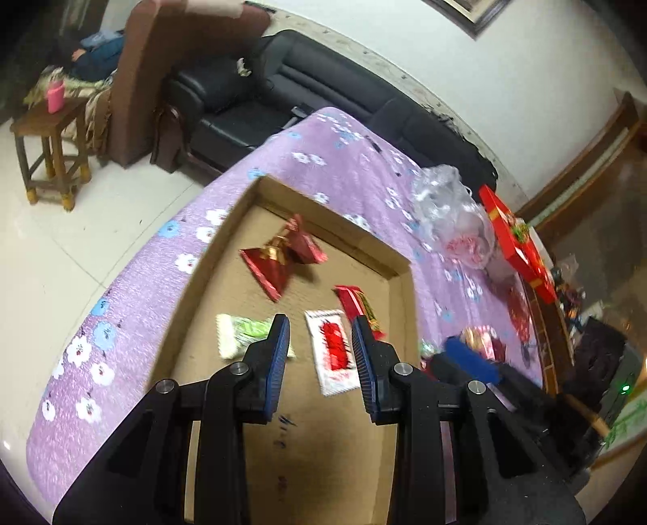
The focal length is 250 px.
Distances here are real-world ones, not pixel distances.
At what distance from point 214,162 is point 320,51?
0.93 m

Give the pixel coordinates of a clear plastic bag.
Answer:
(453,214)

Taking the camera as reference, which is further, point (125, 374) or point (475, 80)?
point (475, 80)

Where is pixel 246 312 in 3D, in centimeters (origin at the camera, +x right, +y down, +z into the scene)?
(-5.8, 3.8, 18.7)

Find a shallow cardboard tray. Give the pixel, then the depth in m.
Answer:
[400, 291], 0.286 m

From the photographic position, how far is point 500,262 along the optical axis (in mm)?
521

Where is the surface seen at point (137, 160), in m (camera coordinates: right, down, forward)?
(-1.035, -0.586, 1.042)

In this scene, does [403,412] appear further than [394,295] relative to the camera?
No

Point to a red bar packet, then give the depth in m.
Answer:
(356, 303), 0.236 m

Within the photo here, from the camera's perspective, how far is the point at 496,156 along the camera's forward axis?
1400 mm

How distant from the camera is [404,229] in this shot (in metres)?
0.40

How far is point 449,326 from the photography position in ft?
1.10

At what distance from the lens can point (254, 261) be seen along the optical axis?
205mm

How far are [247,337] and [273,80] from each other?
4.862ft

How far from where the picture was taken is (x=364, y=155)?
49.4 centimetres

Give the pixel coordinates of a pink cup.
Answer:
(55, 95)

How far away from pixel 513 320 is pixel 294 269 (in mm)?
601

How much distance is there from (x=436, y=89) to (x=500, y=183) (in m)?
0.91

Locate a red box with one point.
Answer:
(518, 246)

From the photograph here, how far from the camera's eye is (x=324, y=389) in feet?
0.60

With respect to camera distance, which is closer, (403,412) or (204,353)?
(403,412)

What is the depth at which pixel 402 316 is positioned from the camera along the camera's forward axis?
26.4 cm

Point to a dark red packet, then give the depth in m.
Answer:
(279,259), 0.202 m
